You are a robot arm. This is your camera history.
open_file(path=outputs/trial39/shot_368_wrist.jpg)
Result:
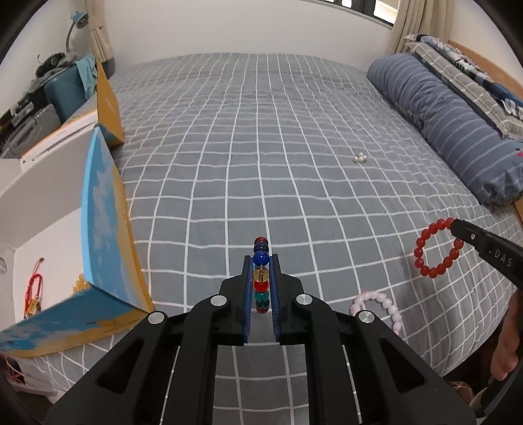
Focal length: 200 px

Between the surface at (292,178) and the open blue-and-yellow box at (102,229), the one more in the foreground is the open blue-and-yellow box at (102,229).
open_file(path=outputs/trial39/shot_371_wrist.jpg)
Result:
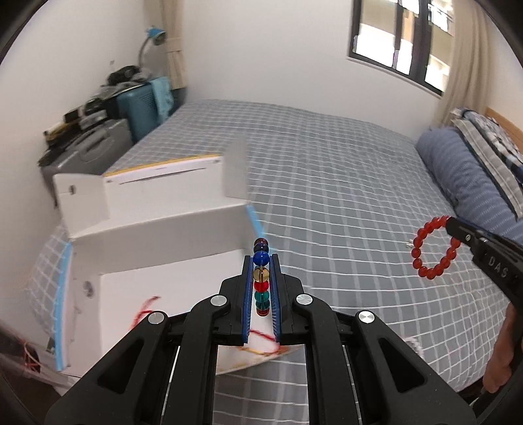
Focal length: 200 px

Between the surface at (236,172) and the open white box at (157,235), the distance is 194 millimeters.
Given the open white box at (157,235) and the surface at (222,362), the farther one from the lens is the open white box at (157,235).
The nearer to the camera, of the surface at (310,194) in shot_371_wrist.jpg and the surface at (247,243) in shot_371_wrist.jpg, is the surface at (247,243) in shot_371_wrist.jpg.
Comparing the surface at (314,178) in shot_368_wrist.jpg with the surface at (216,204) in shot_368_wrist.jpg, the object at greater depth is the surface at (314,178) in shot_368_wrist.jpg.
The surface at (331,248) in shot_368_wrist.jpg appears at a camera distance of 238 millimeters.
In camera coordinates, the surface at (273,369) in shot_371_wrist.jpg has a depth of 246 millimeters.
